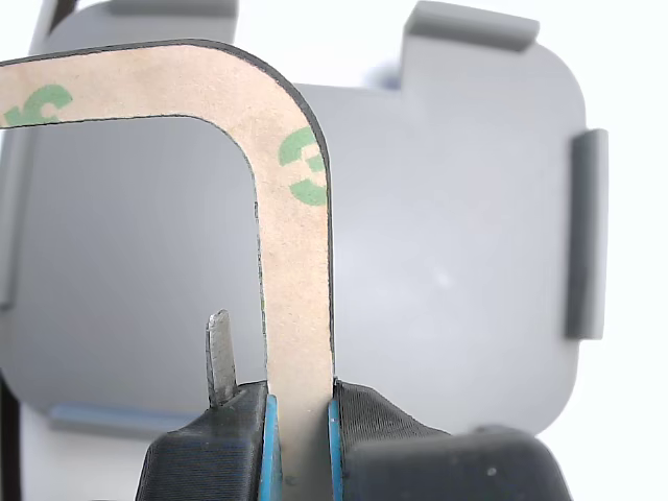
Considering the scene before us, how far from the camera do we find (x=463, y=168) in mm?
297

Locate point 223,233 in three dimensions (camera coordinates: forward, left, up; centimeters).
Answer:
(28.2, 4.8, 1.3)

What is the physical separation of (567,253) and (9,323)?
0.238 meters

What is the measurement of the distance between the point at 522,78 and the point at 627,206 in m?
0.103

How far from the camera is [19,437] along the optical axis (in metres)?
0.303

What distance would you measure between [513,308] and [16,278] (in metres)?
0.207

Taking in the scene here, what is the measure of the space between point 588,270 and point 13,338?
24.0 centimetres

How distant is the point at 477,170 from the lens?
0.297m

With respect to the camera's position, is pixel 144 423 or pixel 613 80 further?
pixel 613 80

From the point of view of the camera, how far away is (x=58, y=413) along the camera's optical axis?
0.260m

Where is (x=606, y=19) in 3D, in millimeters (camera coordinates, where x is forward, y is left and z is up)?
(366, -151, 143)

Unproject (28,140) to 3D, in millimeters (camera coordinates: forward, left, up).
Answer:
(266, 131, 53)

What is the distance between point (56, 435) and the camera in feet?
1.010

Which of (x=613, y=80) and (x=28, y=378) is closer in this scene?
(x=28, y=378)

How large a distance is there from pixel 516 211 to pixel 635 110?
5.04 inches

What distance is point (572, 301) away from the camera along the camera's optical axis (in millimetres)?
292

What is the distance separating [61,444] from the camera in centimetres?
31.0

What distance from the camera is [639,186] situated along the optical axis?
358 millimetres

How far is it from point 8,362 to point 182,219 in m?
0.096

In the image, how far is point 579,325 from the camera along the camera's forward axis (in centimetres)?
28.5
